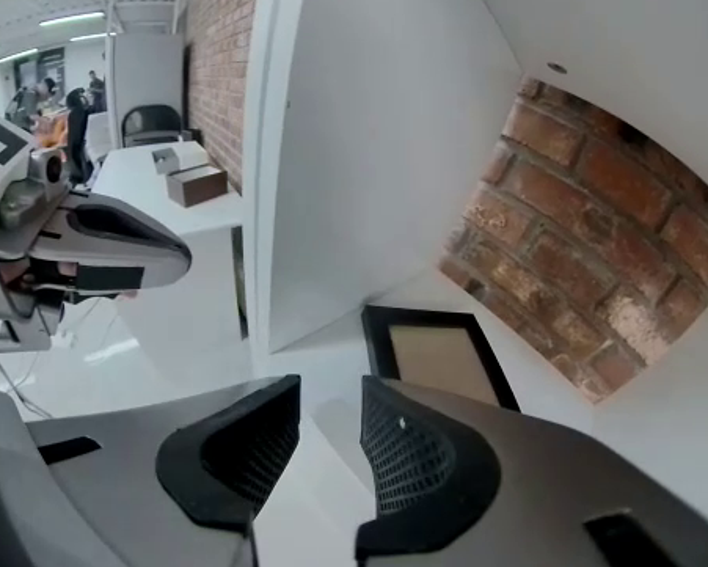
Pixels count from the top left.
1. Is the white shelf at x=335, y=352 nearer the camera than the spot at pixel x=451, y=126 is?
No
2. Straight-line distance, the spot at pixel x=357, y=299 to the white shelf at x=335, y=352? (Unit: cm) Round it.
5 cm
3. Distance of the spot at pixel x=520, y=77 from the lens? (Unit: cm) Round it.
15 cm
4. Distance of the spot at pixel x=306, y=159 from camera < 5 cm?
No
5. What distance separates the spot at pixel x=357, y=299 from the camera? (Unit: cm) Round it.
19 cm
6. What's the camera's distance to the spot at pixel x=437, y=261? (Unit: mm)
369 mm
